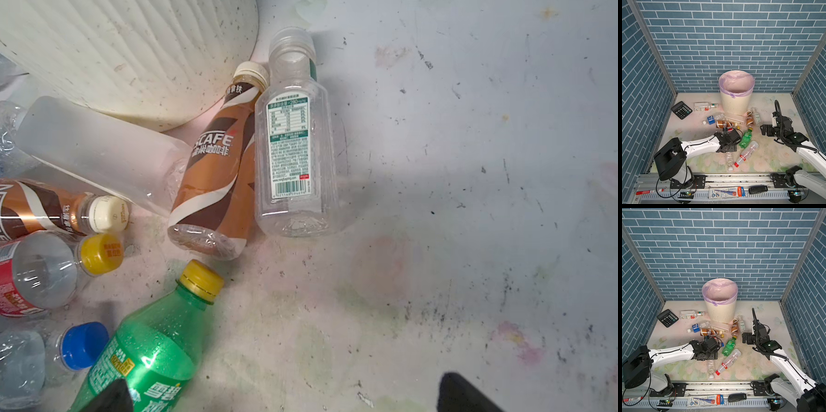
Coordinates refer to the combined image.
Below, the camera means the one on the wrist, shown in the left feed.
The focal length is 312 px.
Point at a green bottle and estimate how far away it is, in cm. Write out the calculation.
Location: (147, 365)
Edge pixels: (113, 335), (187, 384)
Size in the image = √((187 − 113)² + (384 − 335)²) = 89 px
Physical size ≈ 5.7 cm
Depth = focal length × physical size ÷ size in the image = 312 × 5.7 ÷ 89 = 20.0 cm
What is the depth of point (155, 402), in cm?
19.8
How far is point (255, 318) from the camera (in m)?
0.245
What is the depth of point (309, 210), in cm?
20.0
